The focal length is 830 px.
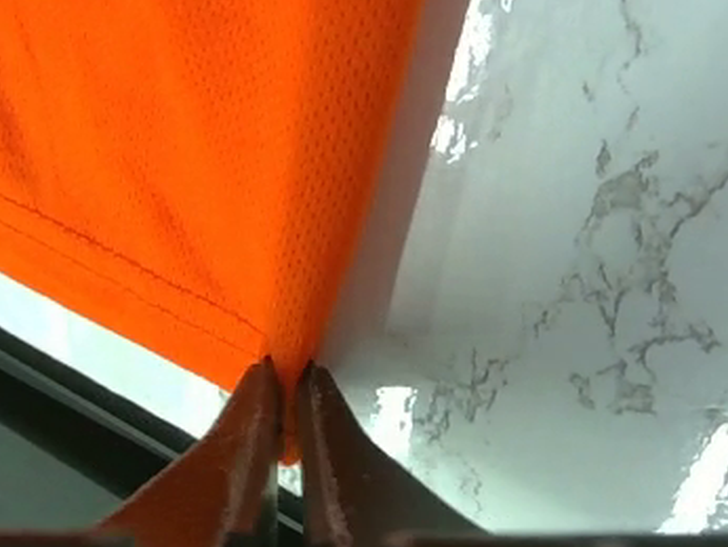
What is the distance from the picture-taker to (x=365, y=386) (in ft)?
0.494

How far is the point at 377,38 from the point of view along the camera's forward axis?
110 millimetres

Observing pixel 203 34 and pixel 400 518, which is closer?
pixel 400 518

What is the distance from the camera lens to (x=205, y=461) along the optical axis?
0.097 metres

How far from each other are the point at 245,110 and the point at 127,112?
0.088ft

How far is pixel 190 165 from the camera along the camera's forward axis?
13.7 centimetres

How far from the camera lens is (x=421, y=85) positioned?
0.381 feet

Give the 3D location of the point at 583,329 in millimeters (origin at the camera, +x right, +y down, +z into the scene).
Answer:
(32, 8, 123)

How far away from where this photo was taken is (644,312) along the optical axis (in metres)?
0.116

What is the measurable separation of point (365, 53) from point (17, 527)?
0.690 feet

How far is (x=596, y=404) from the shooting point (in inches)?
5.03

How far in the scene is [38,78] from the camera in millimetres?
147

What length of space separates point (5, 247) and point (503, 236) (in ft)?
0.377

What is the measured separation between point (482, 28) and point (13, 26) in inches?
3.44

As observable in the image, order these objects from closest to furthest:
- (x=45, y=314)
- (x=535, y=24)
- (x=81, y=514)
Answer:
1. (x=535, y=24)
2. (x=45, y=314)
3. (x=81, y=514)

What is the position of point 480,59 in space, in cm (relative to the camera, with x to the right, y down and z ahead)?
(1.5, -2.8, 11.0)

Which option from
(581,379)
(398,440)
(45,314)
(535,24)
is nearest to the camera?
(535,24)

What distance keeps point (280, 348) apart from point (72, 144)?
55 mm

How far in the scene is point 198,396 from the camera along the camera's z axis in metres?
0.177

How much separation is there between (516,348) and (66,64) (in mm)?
91

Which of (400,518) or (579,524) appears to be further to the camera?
(579,524)

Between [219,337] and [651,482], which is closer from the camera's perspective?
[651,482]

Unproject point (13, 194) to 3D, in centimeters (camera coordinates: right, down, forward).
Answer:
(-7.3, -1.7, 16.7)
